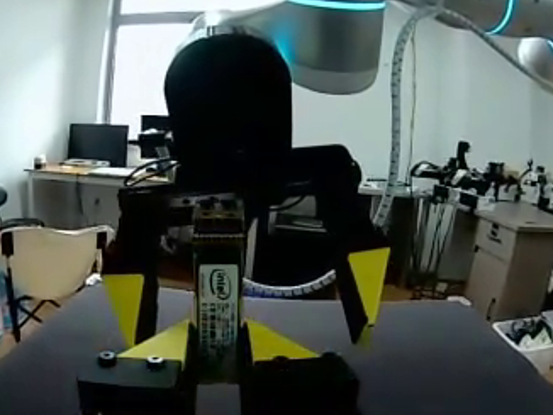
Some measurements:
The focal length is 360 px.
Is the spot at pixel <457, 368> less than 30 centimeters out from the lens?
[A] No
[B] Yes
[A]
